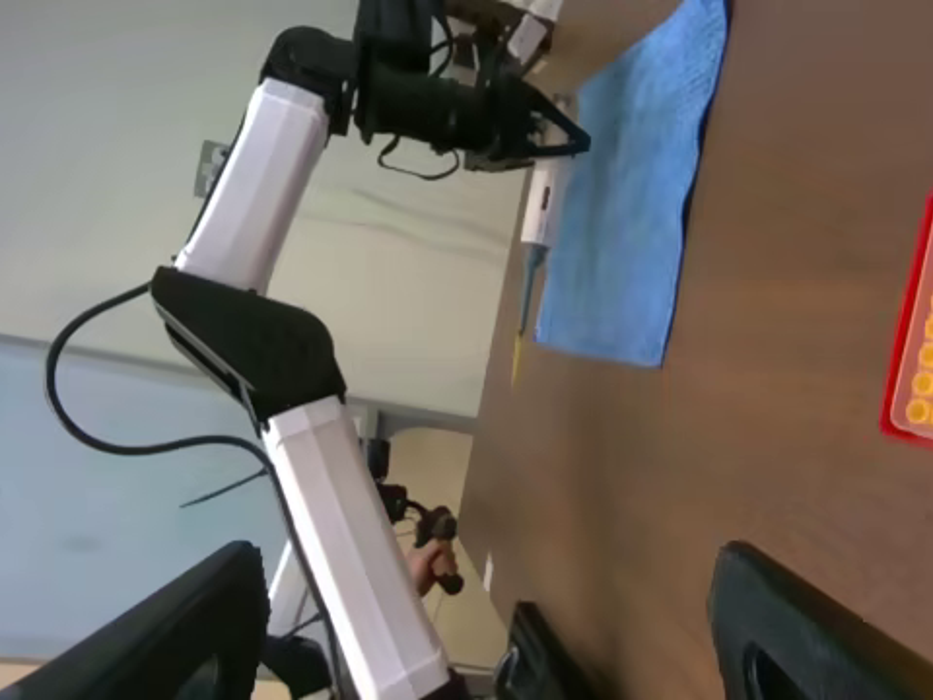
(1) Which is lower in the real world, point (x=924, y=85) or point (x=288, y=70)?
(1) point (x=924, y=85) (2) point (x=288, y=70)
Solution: (1) point (x=924, y=85)
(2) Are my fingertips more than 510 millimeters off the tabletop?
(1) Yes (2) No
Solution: (2) No
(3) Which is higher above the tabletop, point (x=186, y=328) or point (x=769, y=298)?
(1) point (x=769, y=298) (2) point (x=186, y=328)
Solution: (2) point (x=186, y=328)
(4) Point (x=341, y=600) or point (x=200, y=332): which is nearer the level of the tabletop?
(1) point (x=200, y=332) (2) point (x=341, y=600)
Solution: (2) point (x=341, y=600)
